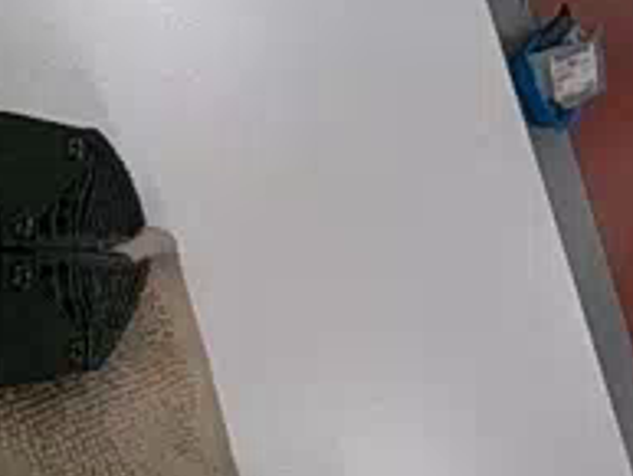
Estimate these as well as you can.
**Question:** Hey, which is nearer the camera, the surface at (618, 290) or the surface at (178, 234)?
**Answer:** The surface at (178, 234)

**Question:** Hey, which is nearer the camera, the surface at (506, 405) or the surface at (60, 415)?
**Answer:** The surface at (60, 415)

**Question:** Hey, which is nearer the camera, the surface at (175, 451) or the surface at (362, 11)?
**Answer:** The surface at (175, 451)

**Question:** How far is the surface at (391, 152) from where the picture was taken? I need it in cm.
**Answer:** 28.9 centimetres

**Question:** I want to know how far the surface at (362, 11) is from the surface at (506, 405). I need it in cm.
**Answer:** 18.2 centimetres

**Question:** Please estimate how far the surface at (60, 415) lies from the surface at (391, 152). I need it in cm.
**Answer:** 16.0 centimetres

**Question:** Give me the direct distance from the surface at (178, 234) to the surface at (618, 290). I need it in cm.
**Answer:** 203.5 centimetres

